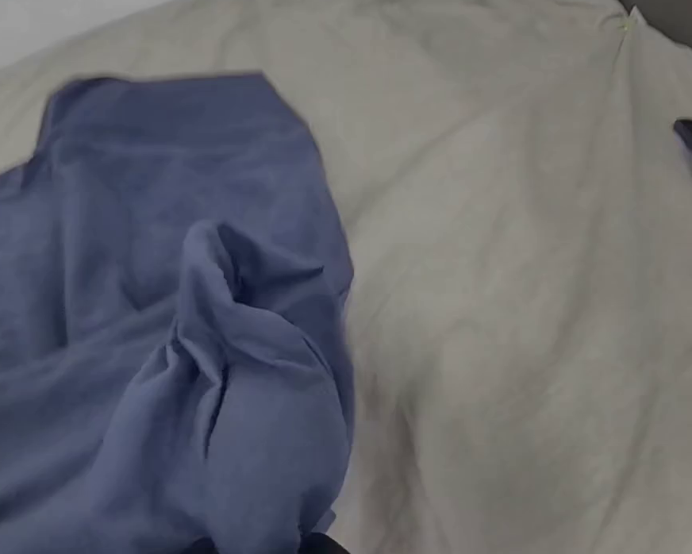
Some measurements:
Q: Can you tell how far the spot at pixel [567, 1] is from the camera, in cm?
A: The camera is 50.3 cm from the spot at pixel [567, 1].
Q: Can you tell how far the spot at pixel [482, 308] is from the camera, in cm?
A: Around 20.0 cm.
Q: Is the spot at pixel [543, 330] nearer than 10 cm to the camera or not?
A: nope
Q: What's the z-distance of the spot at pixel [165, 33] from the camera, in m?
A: Close to 0.554 m.
